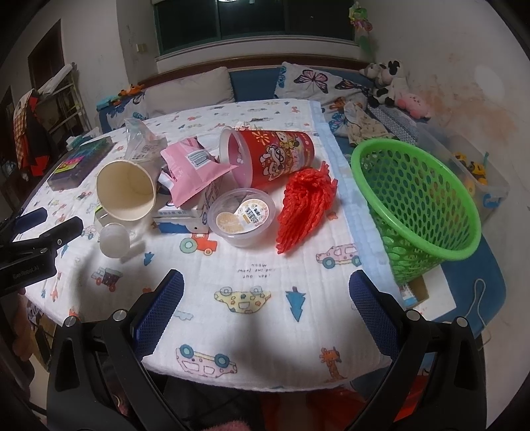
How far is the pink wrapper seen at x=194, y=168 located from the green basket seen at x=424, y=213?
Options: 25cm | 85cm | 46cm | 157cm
46cm
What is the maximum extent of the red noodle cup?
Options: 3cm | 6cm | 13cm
13cm
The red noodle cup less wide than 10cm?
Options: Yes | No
Yes
